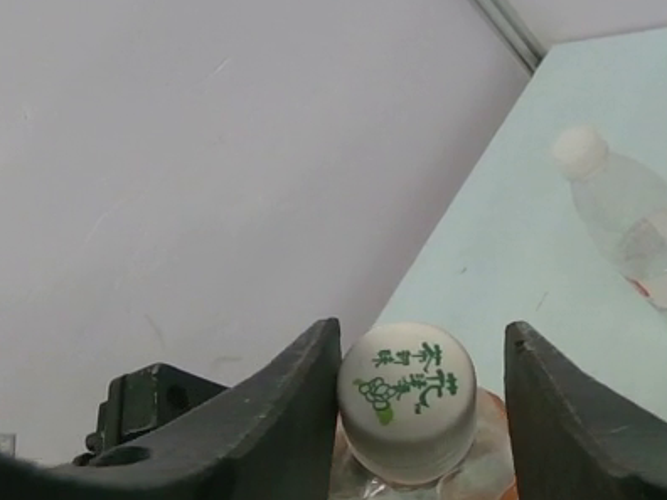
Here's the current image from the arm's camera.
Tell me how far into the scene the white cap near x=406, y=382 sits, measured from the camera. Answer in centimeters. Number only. 13.2
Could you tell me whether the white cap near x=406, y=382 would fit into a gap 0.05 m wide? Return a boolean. True
